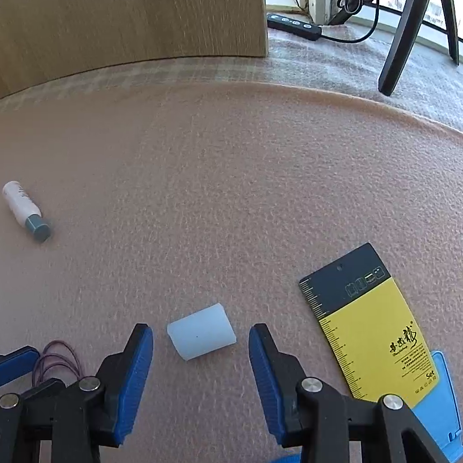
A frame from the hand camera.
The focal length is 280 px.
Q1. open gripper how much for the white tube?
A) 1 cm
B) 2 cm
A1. B) 2 cm

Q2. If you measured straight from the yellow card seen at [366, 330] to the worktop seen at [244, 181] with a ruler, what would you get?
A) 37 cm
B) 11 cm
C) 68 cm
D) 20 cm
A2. B) 11 cm

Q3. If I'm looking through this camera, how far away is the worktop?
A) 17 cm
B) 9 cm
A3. A) 17 cm

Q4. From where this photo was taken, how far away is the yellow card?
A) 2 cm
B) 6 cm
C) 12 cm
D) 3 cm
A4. C) 12 cm

